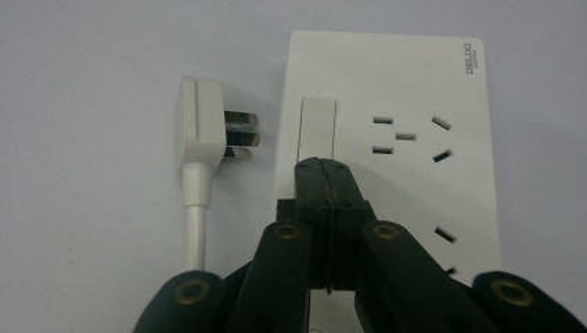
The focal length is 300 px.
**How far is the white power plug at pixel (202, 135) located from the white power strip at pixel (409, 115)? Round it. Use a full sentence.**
The segment joining the white power plug at pixel (202, 135) and the white power strip at pixel (409, 115) has a length of 8 cm.

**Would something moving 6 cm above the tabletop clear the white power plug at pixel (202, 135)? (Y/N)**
Y

